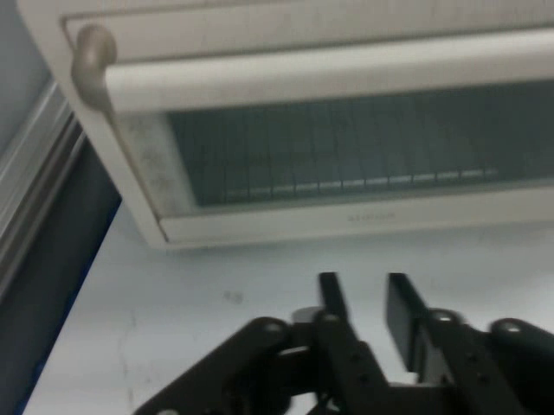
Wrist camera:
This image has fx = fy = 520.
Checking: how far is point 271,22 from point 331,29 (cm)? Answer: 3.5 cm
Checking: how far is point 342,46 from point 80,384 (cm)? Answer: 36.1 cm
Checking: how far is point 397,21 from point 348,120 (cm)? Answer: 9.1 cm
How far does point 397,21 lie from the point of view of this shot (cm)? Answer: 30.3 cm
